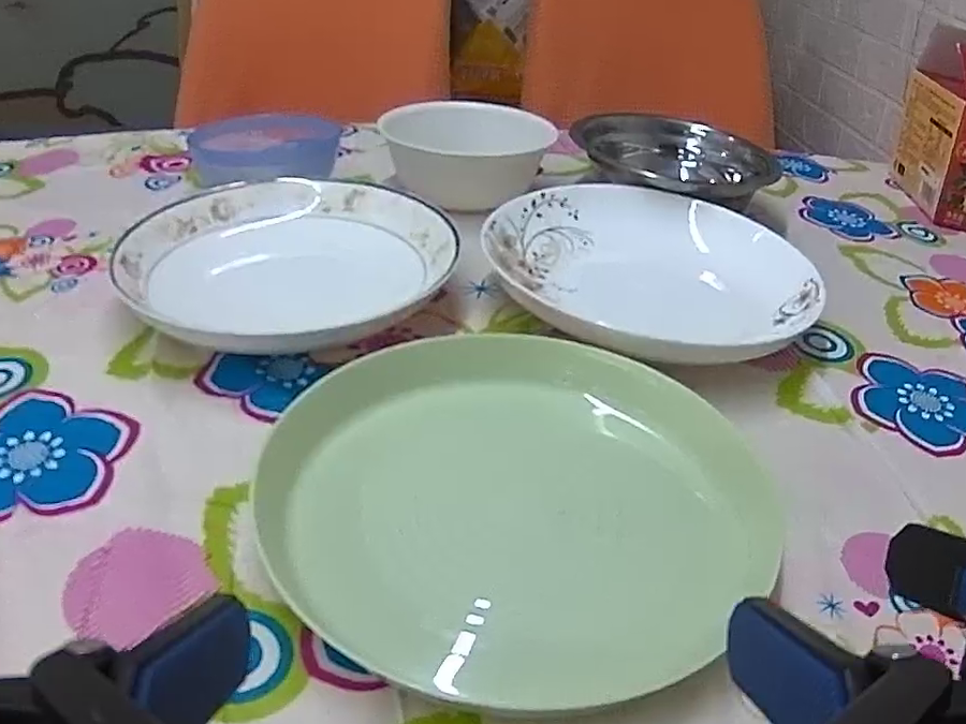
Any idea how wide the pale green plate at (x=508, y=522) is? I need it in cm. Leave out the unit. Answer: 18.1
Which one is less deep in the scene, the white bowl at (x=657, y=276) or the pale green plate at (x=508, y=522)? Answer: pale green plate
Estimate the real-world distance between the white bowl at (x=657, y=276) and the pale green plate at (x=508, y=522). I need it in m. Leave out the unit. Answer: 0.220
